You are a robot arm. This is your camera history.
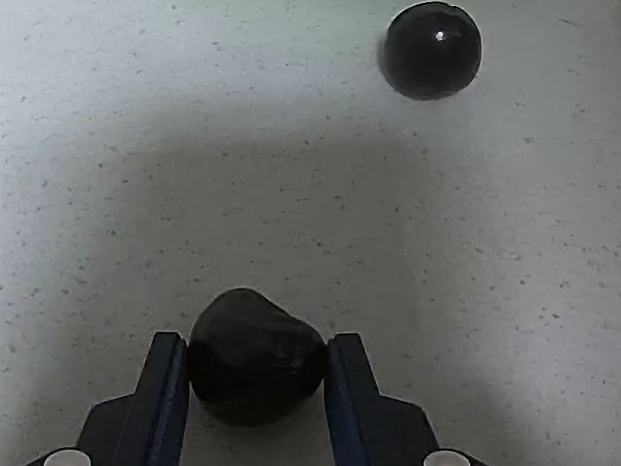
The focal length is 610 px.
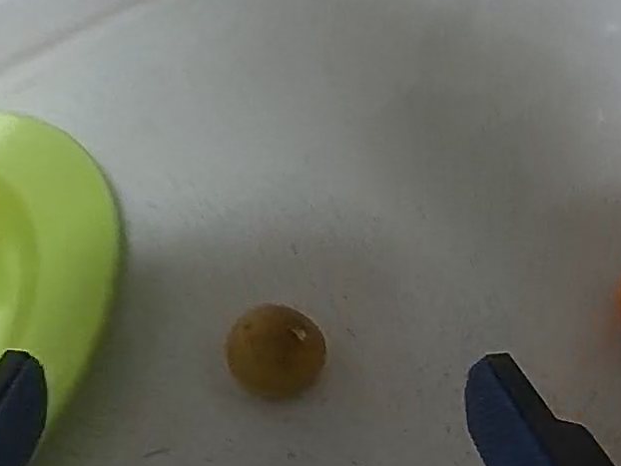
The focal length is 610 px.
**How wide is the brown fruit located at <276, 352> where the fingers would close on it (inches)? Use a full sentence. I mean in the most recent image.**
The physical width of the brown fruit located at <276, 352> comes out to 1.1 inches.

